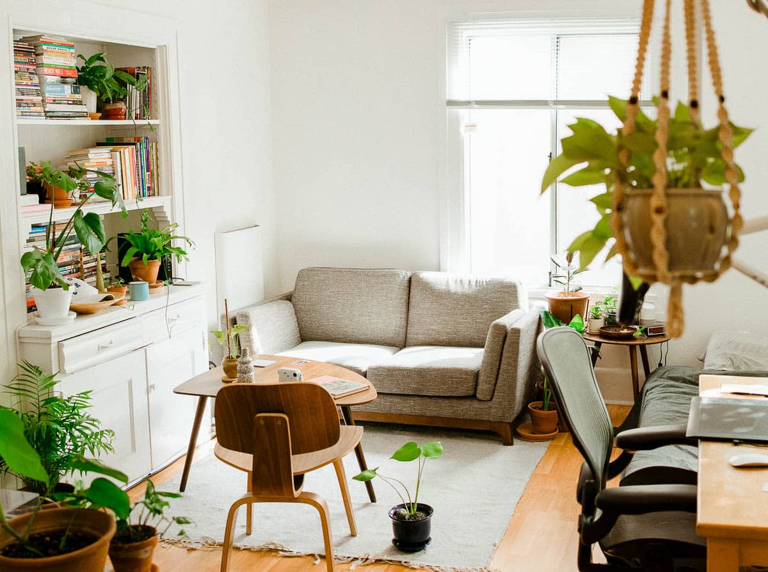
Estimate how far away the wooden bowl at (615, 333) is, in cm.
496.9
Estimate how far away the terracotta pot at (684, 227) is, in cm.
87.8
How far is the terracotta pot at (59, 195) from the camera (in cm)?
393.9
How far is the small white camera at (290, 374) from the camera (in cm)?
375.7
